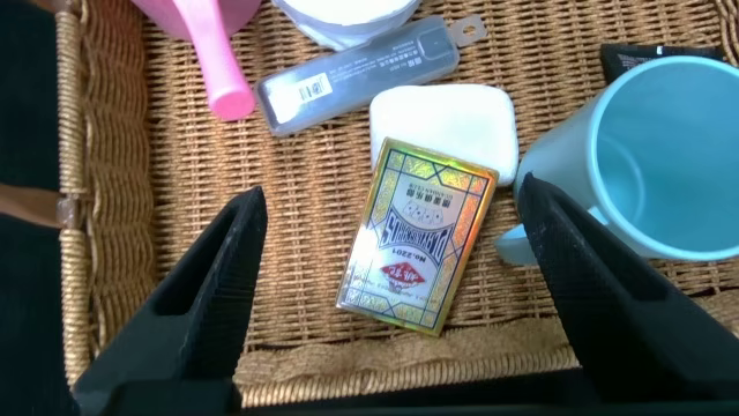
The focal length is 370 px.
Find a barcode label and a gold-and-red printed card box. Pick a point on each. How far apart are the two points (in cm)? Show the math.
Barcode label: at (314, 88), depth ≈ 22.8 cm
Gold-and-red printed card box: at (418, 236), depth ≈ 21.1 cm
Gap in the image plane ≈ 10.8 cm
Depth gap = 22.8 - 21.1 = 1.7 cm
Distance = √(gap in the image plane² + depth gap²) = √(10.8² + 1.7²) = 10.9 cm
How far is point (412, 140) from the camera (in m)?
0.21
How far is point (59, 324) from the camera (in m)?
0.23
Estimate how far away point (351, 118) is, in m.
0.24
